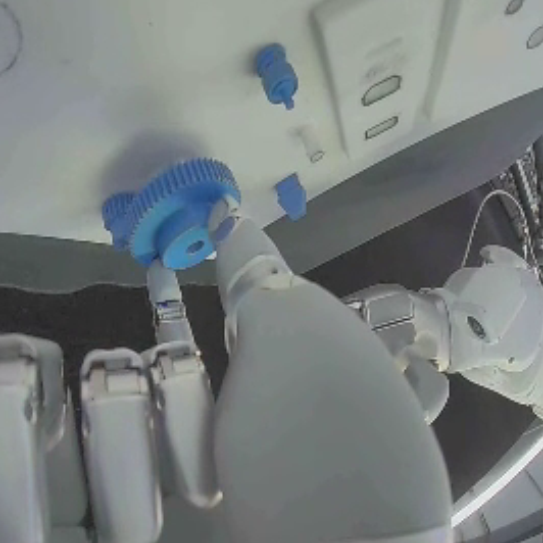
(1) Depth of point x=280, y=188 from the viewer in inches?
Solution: I'd estimate 8.1 inches.
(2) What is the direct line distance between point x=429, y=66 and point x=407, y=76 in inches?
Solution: My estimate is 0.8 inches.
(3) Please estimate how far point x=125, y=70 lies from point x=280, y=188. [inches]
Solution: Around 5.5 inches, point to point.
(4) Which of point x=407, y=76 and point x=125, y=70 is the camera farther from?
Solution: The farther one is point x=407, y=76.
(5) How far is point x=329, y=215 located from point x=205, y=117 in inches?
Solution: ~9.7 inches
